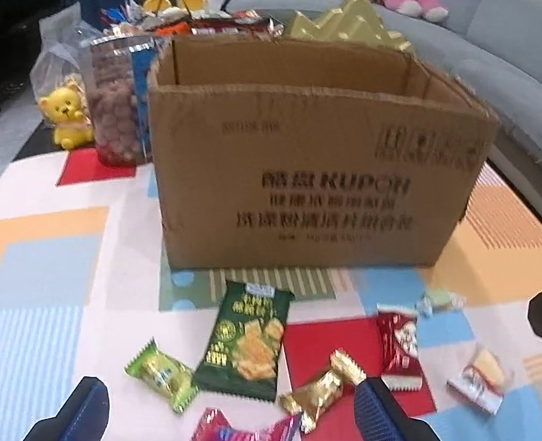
Need the farther of the light green candy seen at <162, 374> and the cardboard box seen at <316, 171> from the camera.
cardboard box
What is the distance between the camera and the red packet seen at <399, 353>, in inches? Round it. Number only.
9
Camera-to-gold candy seen at <322, 390> range, in inches? Round it. Number only.
8
Estimate the distance between the camera and the dark green packet seen at <243, 343>. Answer in inches. Round it. Number only.
9
How far is the colourful patchwork cloth seen at <20, 269> from me, looking through this camera, in inches? Round it. Number only.
11
I want to know how far the dark green packet seen at <243, 343> is from the red packet seen at <399, 353>. Answer in inches. Round it. Number only.
4
